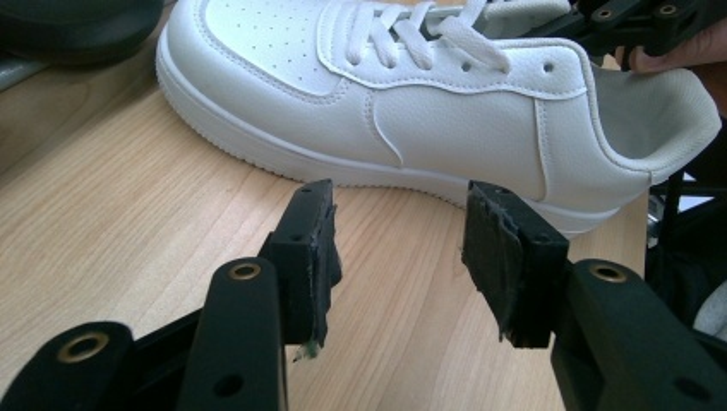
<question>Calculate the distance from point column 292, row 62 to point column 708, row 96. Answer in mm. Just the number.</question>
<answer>207</answer>
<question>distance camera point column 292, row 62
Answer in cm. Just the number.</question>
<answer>16.4</answer>
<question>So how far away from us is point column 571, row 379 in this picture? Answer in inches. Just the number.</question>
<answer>2.7</answer>
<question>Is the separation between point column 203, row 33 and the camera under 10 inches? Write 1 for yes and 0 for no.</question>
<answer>1</answer>
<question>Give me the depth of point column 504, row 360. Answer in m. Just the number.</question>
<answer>0.196</answer>
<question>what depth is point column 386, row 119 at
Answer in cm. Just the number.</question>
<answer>16.9</answer>
